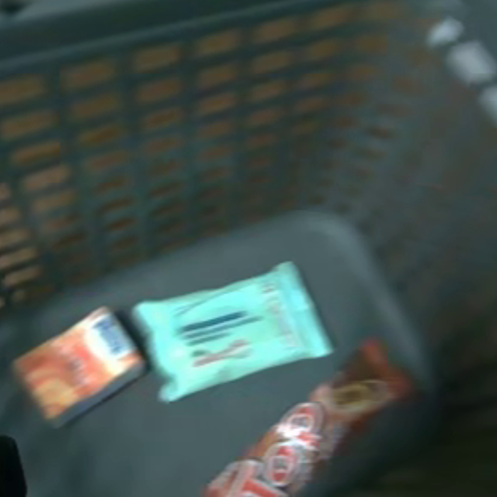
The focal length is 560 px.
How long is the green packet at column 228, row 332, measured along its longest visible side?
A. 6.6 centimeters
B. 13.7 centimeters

B

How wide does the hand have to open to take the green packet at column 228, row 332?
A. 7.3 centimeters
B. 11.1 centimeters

A

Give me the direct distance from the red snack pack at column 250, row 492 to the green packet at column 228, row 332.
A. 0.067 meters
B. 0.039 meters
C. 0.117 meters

C

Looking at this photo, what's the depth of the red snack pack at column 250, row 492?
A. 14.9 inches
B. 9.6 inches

A

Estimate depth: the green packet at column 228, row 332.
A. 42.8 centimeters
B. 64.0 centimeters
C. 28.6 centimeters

A

